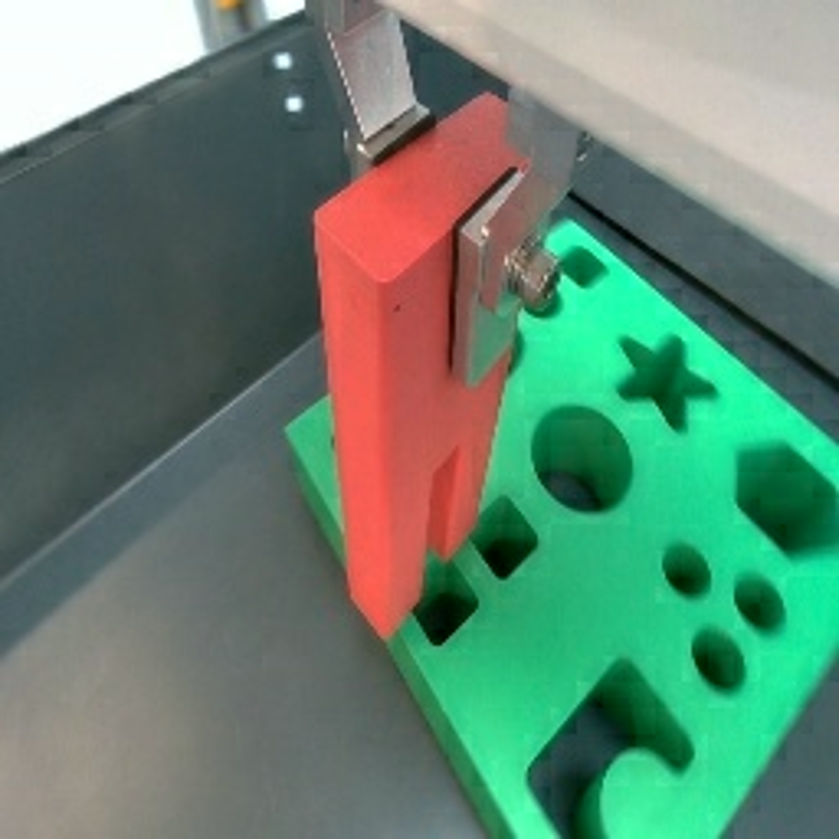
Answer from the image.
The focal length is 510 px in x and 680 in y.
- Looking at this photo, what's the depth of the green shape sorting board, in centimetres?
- around 22.9 centimeters
